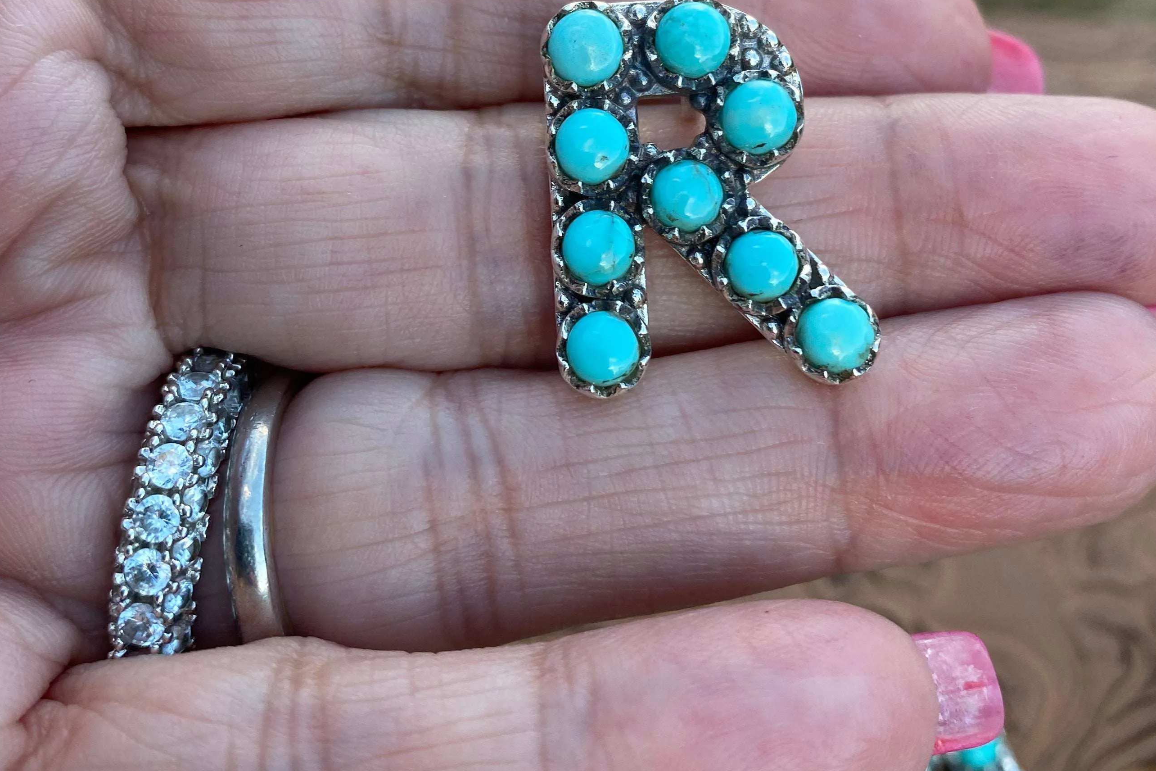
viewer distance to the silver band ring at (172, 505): 153 mm.
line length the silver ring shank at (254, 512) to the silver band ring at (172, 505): 6 mm.
